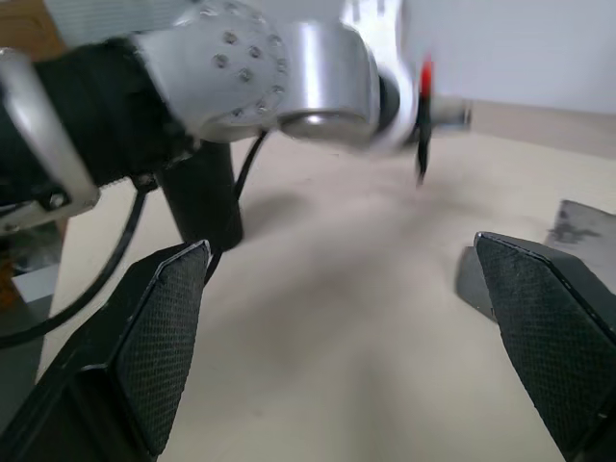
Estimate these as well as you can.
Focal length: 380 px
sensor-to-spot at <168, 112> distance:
15.8 centimeters
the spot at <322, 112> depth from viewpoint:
18.3 centimeters
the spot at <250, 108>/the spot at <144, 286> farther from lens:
the spot at <250, 108>
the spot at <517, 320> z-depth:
8.3 centimeters
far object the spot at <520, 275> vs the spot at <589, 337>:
the spot at <520, 275>
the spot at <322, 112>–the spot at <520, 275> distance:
12.6 centimeters
